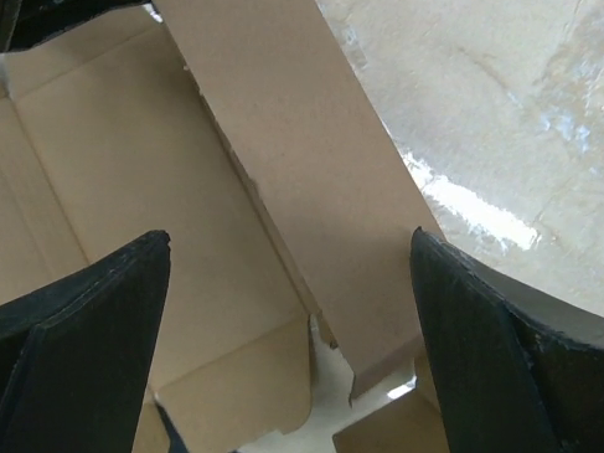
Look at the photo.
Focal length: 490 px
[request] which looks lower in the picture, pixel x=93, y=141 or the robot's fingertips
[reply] The robot's fingertips.
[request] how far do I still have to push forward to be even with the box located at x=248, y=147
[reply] 1.0 in.
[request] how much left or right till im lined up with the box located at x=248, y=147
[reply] Left: 0.5 in.
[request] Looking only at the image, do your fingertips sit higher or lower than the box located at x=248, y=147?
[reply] Lower.
